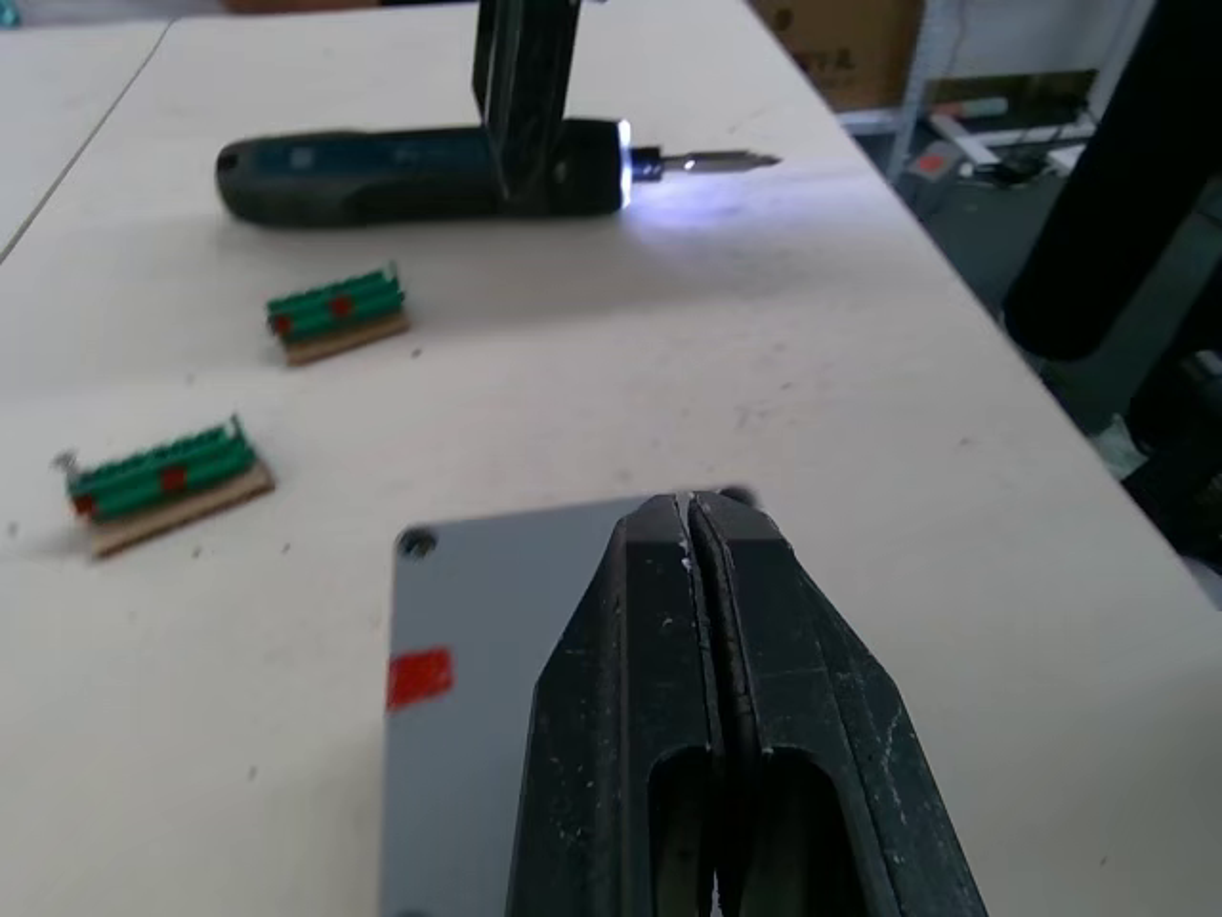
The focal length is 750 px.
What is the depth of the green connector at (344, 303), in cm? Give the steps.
Real span ≈ 4.7 cm
Endpoints: (269, 326), (399, 288)
Span in the image = √((399 − 269)² + (326 − 288)²) = 135 px
Depth = focal length × real span / span in the image = 750 × 4.7 / 135 = 26.1 cm
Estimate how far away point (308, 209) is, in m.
0.319
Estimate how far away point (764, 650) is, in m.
0.064
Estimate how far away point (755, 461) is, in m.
0.233
